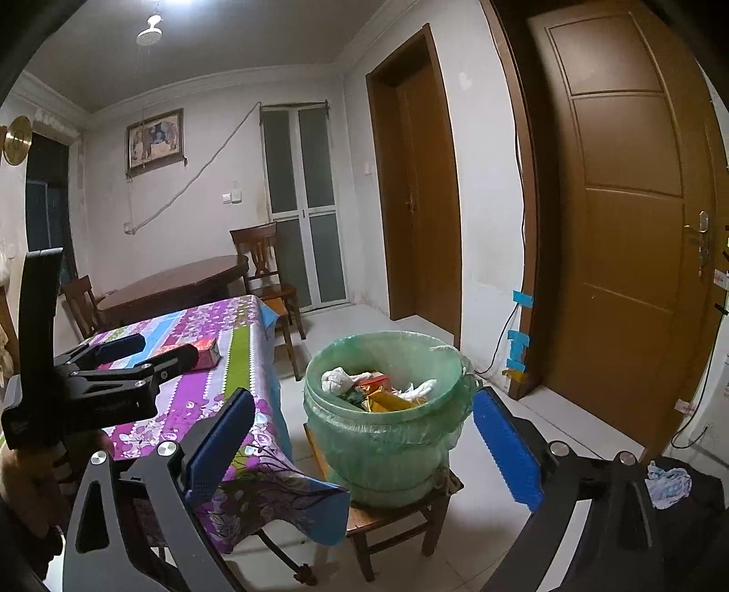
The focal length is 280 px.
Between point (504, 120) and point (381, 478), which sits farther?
point (504, 120)

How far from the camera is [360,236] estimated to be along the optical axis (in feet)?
8.643

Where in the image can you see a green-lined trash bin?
(387, 437)

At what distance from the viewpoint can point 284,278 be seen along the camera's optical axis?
259.2 cm

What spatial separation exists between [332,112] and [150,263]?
2208 mm

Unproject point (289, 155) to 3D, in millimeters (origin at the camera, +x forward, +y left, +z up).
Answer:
(2239, 698, 1439)

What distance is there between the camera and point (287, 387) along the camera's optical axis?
5.264ft

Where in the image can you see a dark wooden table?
(173, 285)

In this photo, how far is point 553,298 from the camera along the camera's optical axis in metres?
1.123

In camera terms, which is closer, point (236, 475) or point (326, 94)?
point (236, 475)

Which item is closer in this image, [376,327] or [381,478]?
[381,478]

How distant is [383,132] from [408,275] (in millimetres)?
1212

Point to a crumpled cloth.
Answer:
(668, 483)

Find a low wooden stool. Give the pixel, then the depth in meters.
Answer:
[397,515], 0.409 meters

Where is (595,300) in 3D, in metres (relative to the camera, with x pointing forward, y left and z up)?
(0.916, -1.010, 0.044)

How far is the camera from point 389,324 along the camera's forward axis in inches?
91.21

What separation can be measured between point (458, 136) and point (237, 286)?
2066 mm

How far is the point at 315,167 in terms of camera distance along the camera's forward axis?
7.813 ft

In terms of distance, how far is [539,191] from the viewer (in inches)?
35.83

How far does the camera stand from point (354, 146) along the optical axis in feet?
7.447

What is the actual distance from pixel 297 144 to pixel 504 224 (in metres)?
2.050
